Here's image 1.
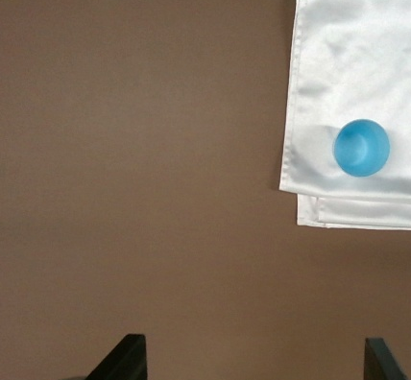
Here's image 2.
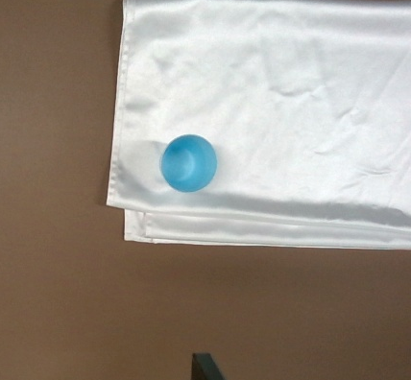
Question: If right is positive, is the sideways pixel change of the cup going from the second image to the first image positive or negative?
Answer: positive

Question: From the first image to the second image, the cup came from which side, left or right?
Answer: right

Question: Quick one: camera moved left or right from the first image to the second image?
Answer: right

